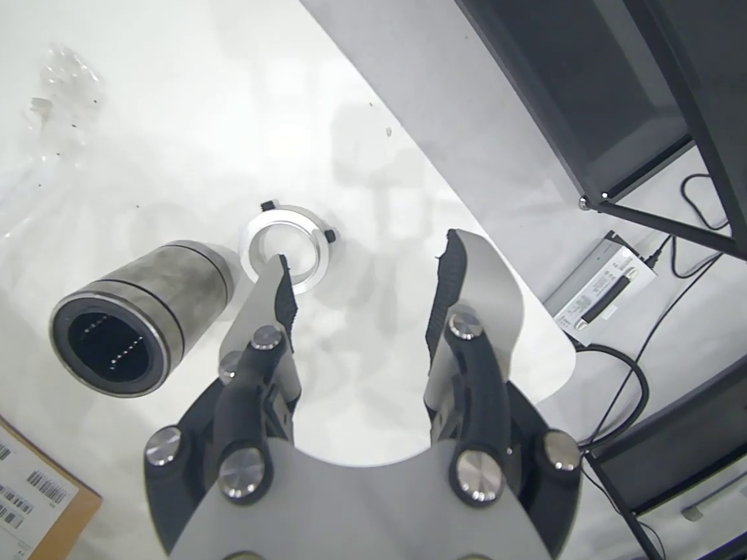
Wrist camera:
The width of the steel cylinder is 2 inches.
A string stretched from the steel cylinder at (143, 319) to the tabletop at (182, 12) would measure 6 inches.
